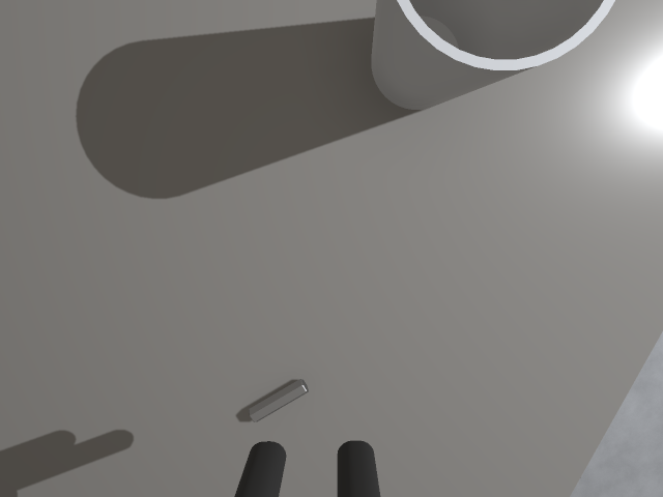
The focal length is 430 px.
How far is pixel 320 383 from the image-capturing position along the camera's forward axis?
248 millimetres

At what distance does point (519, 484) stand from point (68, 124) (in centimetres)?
32.8

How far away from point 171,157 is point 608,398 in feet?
0.938

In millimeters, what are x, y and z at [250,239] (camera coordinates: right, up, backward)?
(-45, 5, -237)

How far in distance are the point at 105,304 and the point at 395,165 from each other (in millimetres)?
177

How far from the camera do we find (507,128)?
235 millimetres

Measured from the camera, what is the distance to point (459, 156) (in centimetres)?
23.5

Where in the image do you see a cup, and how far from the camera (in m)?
(473, 29), 0.206 m

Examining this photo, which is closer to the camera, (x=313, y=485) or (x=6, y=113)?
(x=6, y=113)

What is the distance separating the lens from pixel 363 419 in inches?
9.91

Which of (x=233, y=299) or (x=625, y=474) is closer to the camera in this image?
(x=233, y=299)

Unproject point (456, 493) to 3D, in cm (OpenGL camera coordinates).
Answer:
(7.5, -14.7, -25.9)

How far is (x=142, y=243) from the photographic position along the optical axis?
235mm

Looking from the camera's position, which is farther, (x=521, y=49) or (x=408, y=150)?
(x=408, y=150)

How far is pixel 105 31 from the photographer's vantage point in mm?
222

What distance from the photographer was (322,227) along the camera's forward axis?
9.35 inches

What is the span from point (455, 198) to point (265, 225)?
10.6 centimetres

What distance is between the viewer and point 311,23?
22.5 cm
